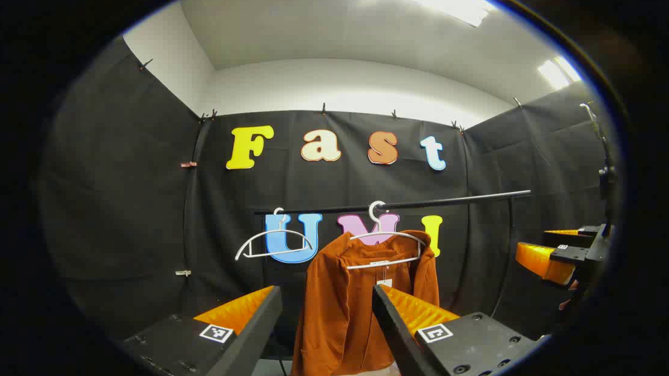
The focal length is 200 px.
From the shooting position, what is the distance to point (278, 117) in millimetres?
1187

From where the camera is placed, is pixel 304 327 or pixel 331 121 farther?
pixel 331 121

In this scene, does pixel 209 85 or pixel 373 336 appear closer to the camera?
pixel 373 336

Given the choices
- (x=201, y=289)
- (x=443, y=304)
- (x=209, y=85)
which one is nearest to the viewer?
(x=201, y=289)

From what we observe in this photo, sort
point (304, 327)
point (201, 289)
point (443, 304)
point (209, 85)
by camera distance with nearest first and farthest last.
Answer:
point (304, 327) → point (201, 289) → point (443, 304) → point (209, 85)

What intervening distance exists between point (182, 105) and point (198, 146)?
35.8 centimetres

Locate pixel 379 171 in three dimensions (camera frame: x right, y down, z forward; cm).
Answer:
(27.7, -11.5, 115.3)

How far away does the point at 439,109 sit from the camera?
177.3cm

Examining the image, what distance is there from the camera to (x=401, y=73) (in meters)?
1.907

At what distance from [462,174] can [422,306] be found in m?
1.409

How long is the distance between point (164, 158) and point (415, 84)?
250.5 cm

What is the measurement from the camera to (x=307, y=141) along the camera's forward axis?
3.807 feet

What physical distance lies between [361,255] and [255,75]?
7.692ft

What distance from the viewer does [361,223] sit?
0.998 metres

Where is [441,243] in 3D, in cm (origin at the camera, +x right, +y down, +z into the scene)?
(68.0, 38.9, 104.5)

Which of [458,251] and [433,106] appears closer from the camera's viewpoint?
[458,251]

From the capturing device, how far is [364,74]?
185.8 cm

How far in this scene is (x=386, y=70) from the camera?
1910mm

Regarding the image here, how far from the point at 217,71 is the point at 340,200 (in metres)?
2.556

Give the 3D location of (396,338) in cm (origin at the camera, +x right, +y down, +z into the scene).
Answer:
(3.6, 9.1, 7.0)

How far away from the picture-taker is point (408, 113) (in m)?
1.373

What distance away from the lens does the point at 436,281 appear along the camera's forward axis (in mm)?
473

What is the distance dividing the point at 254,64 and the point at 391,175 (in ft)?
7.460
